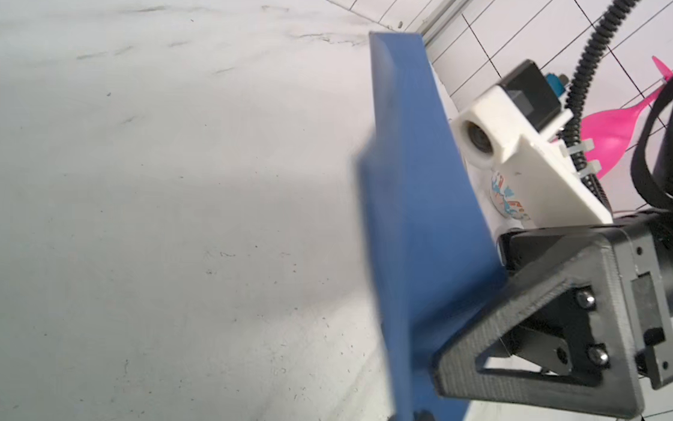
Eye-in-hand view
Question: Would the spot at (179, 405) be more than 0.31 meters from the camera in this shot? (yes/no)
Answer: No

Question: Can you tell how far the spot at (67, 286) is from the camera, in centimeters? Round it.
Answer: Looks like 24 centimeters.

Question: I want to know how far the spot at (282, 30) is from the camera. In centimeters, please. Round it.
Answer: It's about 50 centimeters away.

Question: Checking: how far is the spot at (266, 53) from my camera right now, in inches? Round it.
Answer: About 18 inches.

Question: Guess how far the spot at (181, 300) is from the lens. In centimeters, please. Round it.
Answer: That's 27 centimeters.

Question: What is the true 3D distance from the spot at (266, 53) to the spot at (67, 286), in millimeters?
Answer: That's roughly 307 millimeters.

